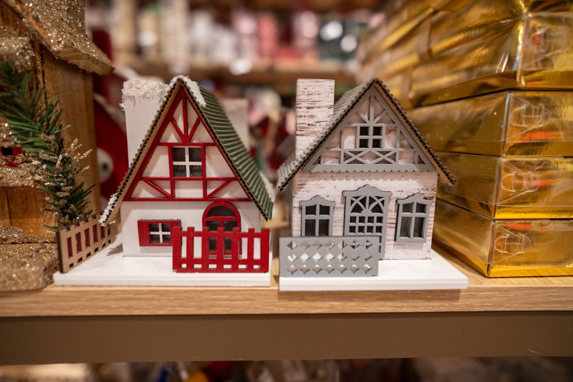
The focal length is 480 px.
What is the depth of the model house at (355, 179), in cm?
35.9
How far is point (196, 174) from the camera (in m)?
0.361
